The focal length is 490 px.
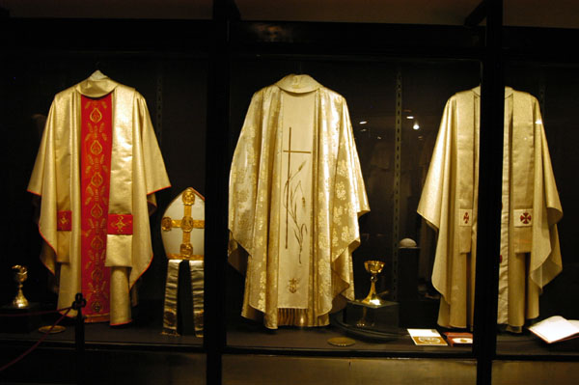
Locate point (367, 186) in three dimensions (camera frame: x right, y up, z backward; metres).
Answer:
(0.57, 0.04, -3.54)

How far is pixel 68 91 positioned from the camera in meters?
3.47

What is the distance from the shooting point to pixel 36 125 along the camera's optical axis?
3.49 metres

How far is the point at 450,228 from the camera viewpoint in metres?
3.48

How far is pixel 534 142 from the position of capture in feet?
11.3

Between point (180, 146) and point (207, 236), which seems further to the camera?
point (180, 146)

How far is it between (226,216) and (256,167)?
56 centimetres

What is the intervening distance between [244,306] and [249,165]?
993 mm

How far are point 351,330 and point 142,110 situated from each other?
213 centimetres

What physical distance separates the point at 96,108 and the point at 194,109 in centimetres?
70

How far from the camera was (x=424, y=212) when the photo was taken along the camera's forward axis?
3.48 meters

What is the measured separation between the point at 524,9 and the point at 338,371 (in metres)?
2.72

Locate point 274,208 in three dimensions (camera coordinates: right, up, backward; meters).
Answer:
(-0.11, -0.12, -3.42)

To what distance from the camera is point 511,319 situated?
11.1 ft

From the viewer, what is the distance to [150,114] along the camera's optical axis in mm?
3549

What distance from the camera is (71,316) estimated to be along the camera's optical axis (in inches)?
132

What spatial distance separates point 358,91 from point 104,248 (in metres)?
2.15

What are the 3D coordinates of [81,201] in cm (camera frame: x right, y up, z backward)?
(-147, -6, -343)

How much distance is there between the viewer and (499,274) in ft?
11.0
